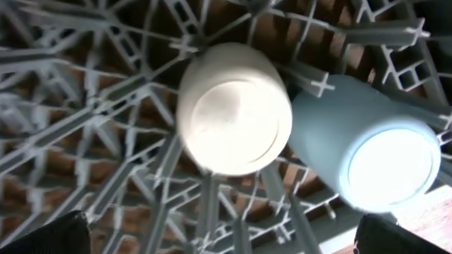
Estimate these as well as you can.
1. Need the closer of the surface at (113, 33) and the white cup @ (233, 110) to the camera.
the white cup @ (233, 110)
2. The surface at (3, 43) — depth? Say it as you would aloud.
twenty-two centimetres
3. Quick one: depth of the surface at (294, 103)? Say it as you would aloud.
twenty-one centimetres
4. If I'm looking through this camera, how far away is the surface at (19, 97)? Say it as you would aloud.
twenty-three centimetres
